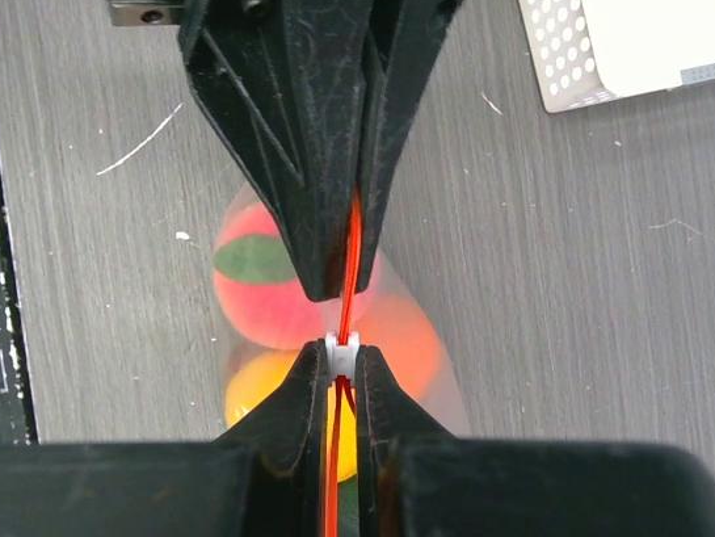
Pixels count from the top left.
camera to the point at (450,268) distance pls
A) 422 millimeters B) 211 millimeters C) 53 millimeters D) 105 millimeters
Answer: A) 422 millimeters
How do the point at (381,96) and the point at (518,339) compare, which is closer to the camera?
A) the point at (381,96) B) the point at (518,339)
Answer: A) the point at (381,96)
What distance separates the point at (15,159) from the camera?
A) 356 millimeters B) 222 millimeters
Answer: A) 356 millimeters
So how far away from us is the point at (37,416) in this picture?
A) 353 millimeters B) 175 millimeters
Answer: A) 353 millimeters
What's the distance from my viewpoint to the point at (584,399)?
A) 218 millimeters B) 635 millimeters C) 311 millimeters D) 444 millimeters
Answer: D) 444 millimeters
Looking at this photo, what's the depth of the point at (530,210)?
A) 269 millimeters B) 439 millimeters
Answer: B) 439 millimeters
